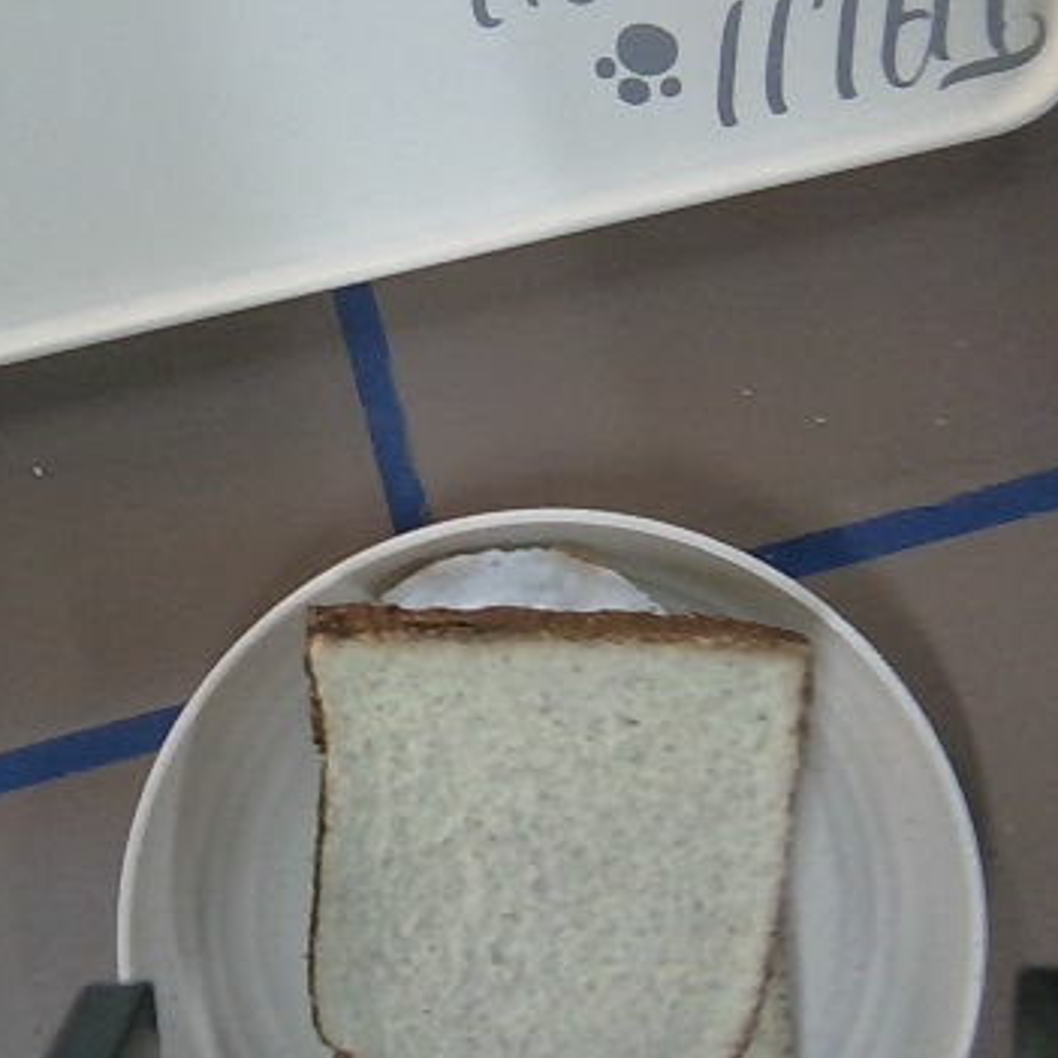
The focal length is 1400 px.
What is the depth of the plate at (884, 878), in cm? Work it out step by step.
Actual size ≈ 19.7 cm
Opposite edges: (125, 868), (978, 868)
Apparent size = 978 - 125 = 853 px
Distance from the camera = focal length * actual size / apparent size = 1400 * 19.7 / 853 = 32.3 cm
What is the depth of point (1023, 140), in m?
0.341
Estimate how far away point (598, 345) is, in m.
0.346
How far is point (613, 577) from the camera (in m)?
0.328
